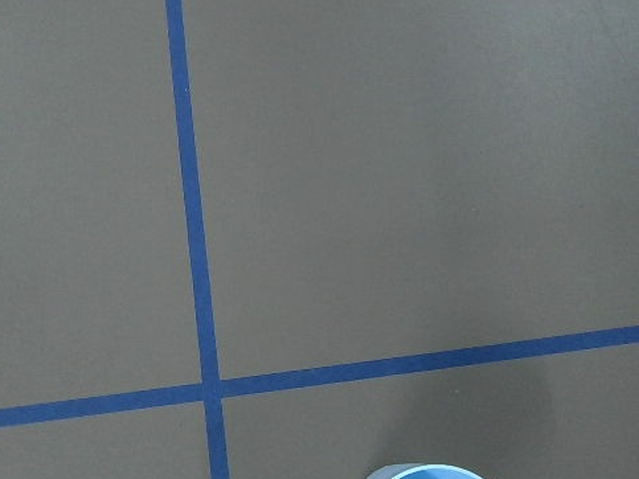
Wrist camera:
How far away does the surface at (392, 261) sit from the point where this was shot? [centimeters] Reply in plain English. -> 37.5 cm or so.
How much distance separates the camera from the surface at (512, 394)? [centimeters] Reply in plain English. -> Maybe 36.5 cm.
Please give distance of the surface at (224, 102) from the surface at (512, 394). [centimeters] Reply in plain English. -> approx 25.0 cm
